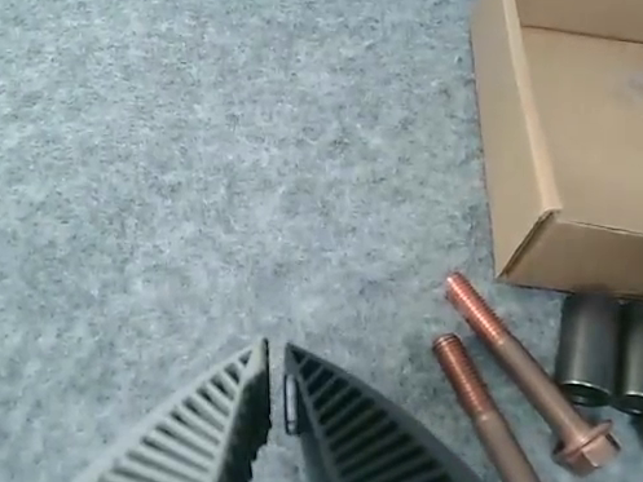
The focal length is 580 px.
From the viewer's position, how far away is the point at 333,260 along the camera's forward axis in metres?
0.217

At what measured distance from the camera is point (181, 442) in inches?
3.82

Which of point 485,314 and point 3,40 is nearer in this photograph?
point 485,314

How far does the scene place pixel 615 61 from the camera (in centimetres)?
29.2

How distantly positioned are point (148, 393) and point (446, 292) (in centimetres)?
10.7

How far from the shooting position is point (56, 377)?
19.2 centimetres

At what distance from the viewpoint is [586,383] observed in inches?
6.87

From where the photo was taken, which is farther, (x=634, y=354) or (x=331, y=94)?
(x=331, y=94)

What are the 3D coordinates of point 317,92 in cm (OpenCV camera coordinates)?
(-0.2, -6.6, 26.3)

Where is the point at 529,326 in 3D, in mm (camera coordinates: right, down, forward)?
(74, 30, 205)

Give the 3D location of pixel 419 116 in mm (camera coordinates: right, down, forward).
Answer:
(43, -54, 257)

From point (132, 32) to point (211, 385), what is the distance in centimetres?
21.8

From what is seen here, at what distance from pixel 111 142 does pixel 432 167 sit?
0.434 feet

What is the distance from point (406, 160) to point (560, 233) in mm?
80

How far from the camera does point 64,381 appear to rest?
0.628 ft

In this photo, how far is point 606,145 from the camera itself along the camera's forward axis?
26.2 centimetres

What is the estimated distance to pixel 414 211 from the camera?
230 mm

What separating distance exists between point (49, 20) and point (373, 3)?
154mm

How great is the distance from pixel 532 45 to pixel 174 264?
20.8cm

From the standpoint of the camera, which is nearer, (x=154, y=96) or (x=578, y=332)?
(x=578, y=332)

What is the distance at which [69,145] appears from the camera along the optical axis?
24.2 centimetres
